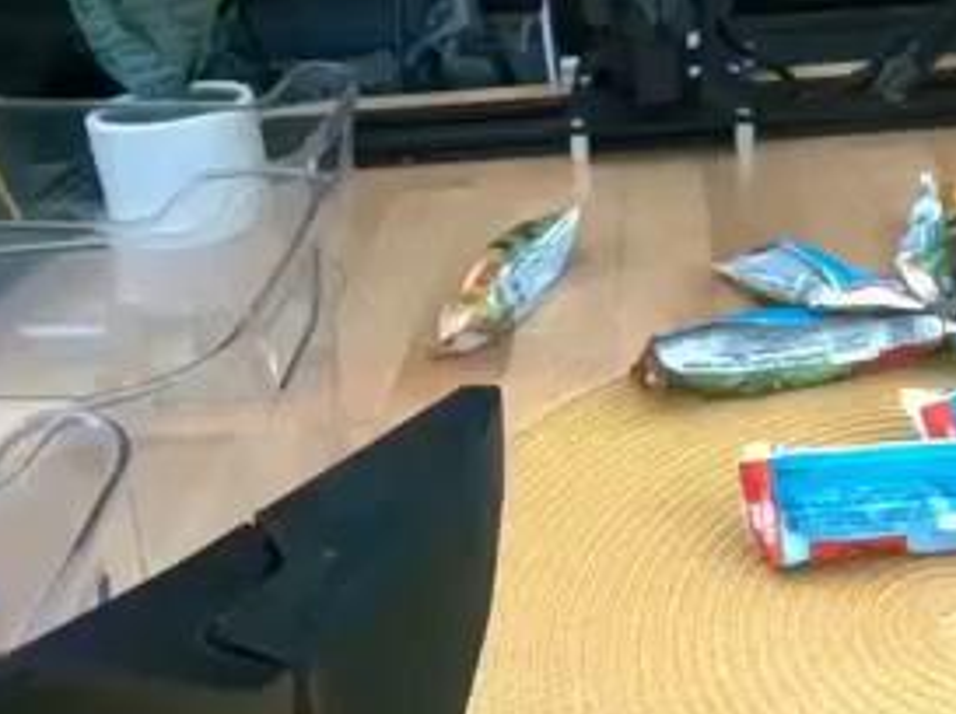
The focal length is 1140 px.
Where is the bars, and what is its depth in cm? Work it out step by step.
Pixel: (880, 355)
Edges: (638, 365), (951, 333)
Span in the image = √((951 - 638)² + (365 - 333)²) = 315 px
Physical span ≈ 12.6 cm
Distance = focal length × physical span / span in the image = 1140 × 12.6 / 315 = 45.6 cm
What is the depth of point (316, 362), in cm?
50.4
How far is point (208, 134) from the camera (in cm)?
64.8
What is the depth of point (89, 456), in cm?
44.4
